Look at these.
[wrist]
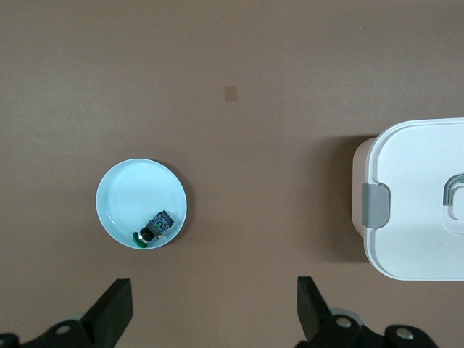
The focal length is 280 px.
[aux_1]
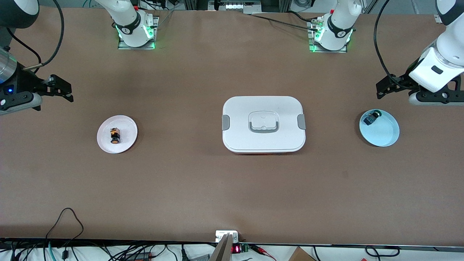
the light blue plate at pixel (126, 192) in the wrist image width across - 186mm
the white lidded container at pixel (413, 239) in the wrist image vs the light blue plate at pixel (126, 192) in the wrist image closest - The white lidded container
